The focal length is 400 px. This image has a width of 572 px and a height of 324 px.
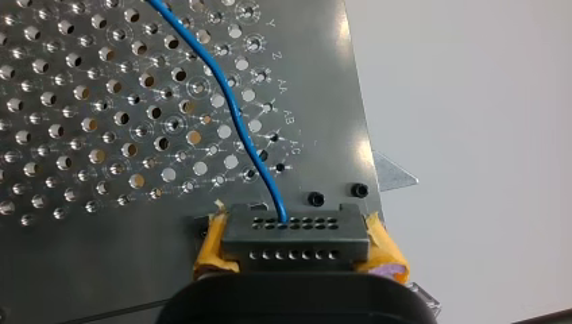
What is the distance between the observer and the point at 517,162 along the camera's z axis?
29.6cm

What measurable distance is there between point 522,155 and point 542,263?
0.290ft

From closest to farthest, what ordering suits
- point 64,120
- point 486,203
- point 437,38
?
point 64,120 → point 437,38 → point 486,203

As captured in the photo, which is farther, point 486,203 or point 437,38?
point 486,203

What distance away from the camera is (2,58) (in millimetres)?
245

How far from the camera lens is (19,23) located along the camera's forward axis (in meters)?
0.245

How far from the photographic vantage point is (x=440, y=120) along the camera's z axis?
0.947 ft

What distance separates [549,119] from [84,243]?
0.327 metres

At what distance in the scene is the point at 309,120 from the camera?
0.264 meters

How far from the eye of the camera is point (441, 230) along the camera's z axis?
0.972 ft

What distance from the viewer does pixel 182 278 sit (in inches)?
10.32

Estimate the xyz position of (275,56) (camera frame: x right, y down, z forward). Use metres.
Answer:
(-0.008, -0.075, 0.259)

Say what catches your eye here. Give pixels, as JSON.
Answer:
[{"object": "blue cable", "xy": [238, 122]}]

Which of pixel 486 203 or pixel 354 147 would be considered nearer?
pixel 354 147

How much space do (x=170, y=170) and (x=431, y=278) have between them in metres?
0.202

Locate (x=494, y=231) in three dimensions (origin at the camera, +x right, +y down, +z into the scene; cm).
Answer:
(15.3, 4.3, 30.3)

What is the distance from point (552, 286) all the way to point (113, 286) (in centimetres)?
32.3

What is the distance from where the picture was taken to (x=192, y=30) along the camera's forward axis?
0.254 meters
